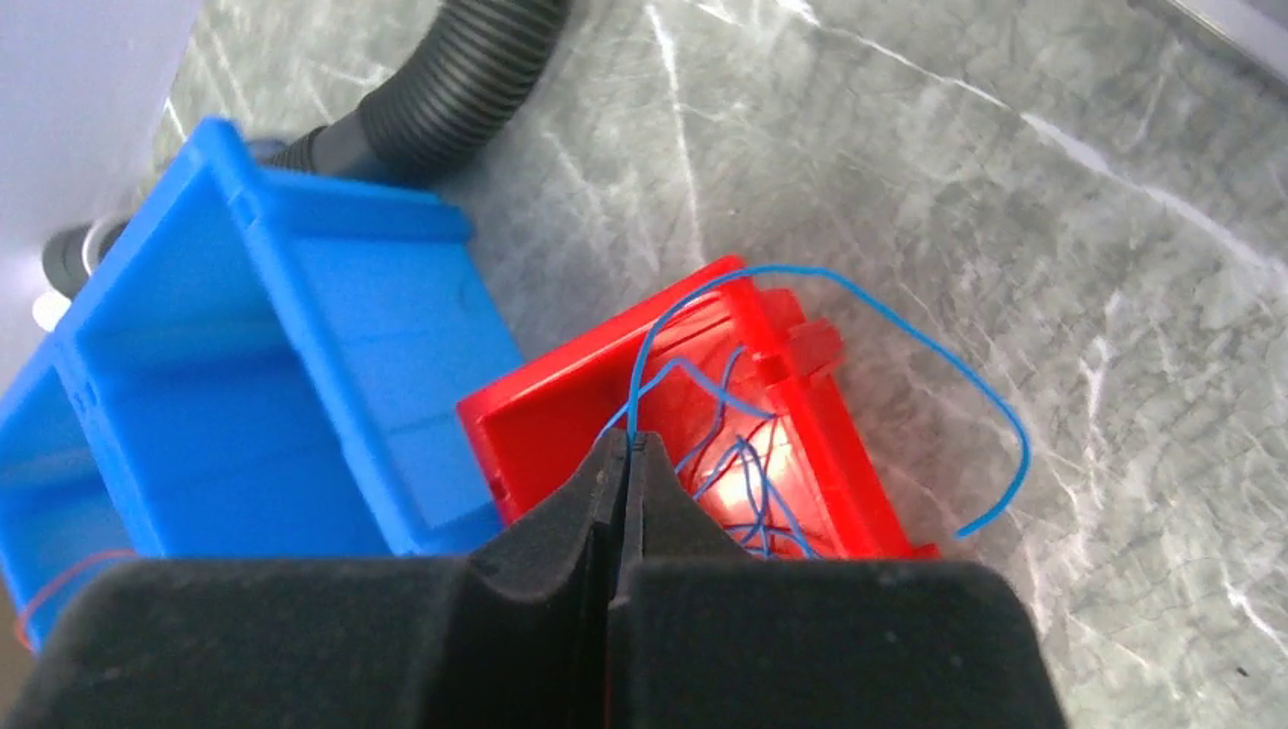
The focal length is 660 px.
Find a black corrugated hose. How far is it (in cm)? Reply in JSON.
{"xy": [436, 113], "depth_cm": 27.3}
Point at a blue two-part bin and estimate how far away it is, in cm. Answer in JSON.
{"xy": [230, 426], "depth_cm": 32.0}
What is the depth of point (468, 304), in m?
0.304
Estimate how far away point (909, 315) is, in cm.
24.0
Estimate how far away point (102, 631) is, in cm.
3.1
